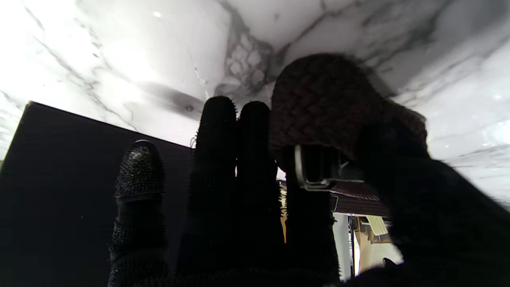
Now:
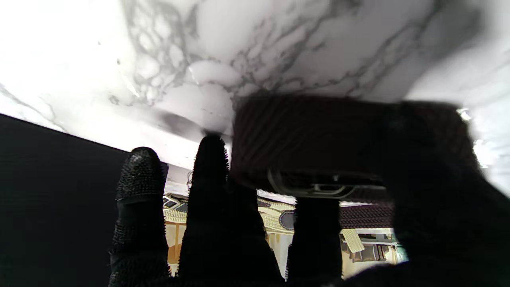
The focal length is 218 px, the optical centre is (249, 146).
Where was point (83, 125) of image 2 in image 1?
[153, 126]
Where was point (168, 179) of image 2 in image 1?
hidden
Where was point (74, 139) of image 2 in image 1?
[142, 136]
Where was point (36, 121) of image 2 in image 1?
[115, 123]
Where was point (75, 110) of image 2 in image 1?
[152, 115]
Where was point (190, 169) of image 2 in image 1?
hidden
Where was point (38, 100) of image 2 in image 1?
[123, 107]
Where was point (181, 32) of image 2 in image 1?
[268, 60]
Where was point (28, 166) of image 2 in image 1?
[113, 161]
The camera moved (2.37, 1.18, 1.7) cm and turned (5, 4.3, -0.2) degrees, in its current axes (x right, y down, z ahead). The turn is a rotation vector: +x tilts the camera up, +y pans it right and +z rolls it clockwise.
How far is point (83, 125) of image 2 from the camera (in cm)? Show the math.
Same point in image 1: (153, 126)
Lens distortion: small
Without the rotation = (153, 126) rotated by (-5, -4.3, 0.2) degrees = (133, 144)
Disparity in x = 133 - 83 = 50 px
Pixels from centre = 133 - 249 = -116 px
Depth = (focal length × move right - pixels from centre × move ahead) / disparity = (218 × 2.37 - (-116) × 1.7) / 50 = (516.66 - (-197.2)) / 50 = 713.86 / 50 = 14.3 cm
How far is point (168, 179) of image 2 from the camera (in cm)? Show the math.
Same point in image 1: hidden, so can't triangulate
Depth ≈ 25.1 cm
